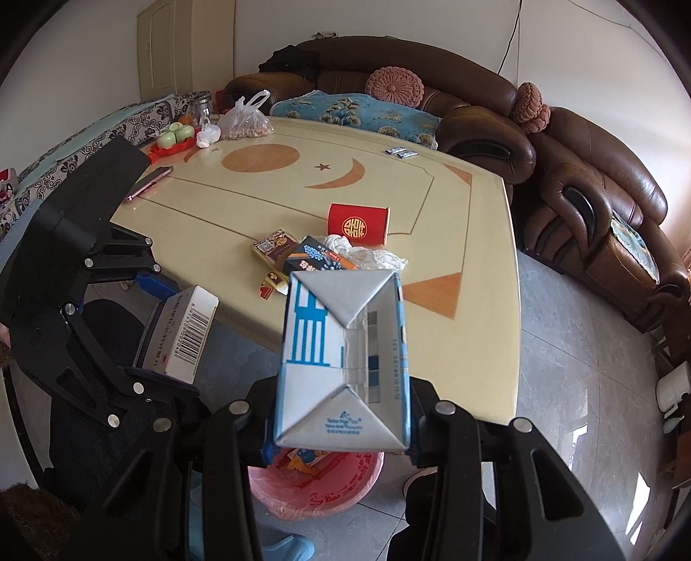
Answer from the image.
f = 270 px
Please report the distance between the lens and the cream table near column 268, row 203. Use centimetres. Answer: 45.9 centimeters
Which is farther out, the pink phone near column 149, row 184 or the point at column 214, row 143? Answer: The point at column 214, row 143
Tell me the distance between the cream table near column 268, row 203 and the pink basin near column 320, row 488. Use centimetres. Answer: 59.3 centimeters
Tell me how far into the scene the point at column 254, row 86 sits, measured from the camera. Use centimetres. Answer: 118.8 centimeters
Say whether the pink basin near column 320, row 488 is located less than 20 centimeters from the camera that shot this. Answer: No
